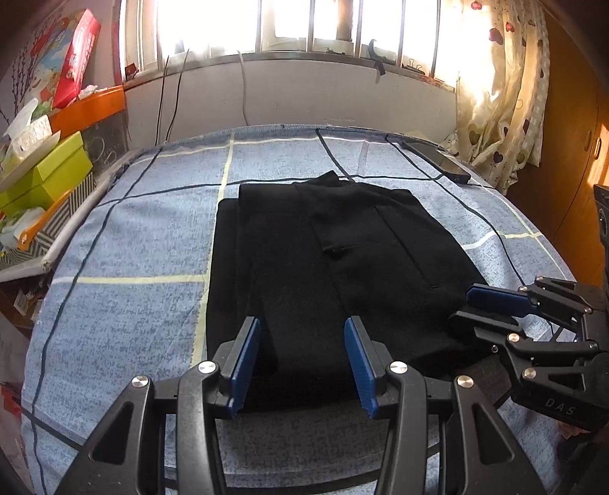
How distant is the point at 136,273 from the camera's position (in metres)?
0.174

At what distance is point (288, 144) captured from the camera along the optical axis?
0.379 m

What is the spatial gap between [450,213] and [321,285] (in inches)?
9.12

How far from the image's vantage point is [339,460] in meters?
0.091

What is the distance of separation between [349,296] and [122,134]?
2.404ft

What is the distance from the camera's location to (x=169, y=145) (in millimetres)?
384

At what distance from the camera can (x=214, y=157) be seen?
1.150ft

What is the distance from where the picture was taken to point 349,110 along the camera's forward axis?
0.574 metres

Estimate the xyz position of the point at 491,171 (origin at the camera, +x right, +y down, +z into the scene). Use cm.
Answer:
(72.8, -34.4, 61.8)

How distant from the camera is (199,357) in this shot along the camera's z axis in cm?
13.0

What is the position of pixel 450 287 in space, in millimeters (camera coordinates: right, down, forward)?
(110, 18, 145)

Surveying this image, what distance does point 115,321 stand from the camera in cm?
13.7

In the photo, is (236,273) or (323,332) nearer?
(323,332)

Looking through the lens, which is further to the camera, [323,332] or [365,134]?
[365,134]

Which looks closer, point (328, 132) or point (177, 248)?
point (177, 248)

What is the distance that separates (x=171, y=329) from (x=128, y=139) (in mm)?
690

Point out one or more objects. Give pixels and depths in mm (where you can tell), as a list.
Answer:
- black pants [323, 263]: 156 mm
- curtain [499, 95]
- blue checked bedsheet [133, 267]: 178 mm
- black phone [438, 160]: 374 mm

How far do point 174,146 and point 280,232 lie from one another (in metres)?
0.384
